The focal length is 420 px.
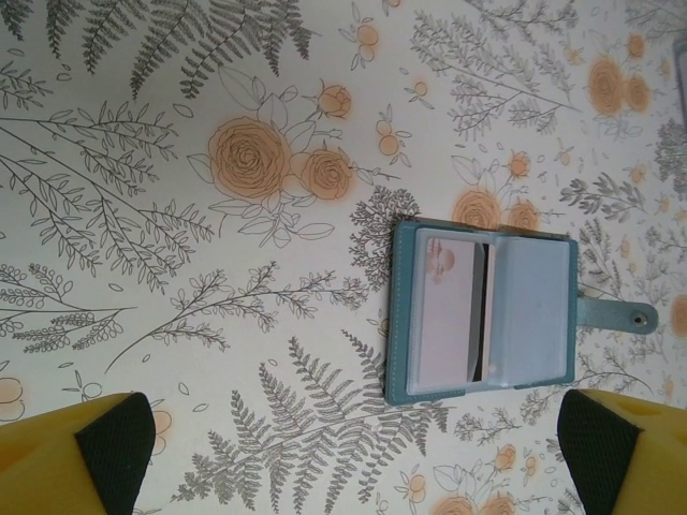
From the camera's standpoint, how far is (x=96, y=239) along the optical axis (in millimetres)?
175

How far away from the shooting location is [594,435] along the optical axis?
80mm

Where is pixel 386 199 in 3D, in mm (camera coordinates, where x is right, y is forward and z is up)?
(23, 238, 34)

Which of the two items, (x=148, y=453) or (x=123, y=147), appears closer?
(x=148, y=453)

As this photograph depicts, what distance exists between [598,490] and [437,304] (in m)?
0.165

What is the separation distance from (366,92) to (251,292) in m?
0.126

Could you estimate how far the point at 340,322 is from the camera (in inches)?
8.89

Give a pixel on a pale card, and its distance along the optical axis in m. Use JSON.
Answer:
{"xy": [446, 311], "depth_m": 0.247}

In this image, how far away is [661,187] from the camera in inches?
14.20

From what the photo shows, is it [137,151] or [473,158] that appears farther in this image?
[473,158]

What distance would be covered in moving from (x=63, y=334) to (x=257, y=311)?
0.081 metres

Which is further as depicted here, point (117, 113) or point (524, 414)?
point (524, 414)

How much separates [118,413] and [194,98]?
15.4cm

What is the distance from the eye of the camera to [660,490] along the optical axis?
0.064 meters

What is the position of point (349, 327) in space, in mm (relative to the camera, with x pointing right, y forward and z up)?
(1, 228, -38)

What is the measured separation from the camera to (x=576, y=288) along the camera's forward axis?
0.301 meters

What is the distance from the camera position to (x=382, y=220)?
237 mm

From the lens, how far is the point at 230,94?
19.9 centimetres
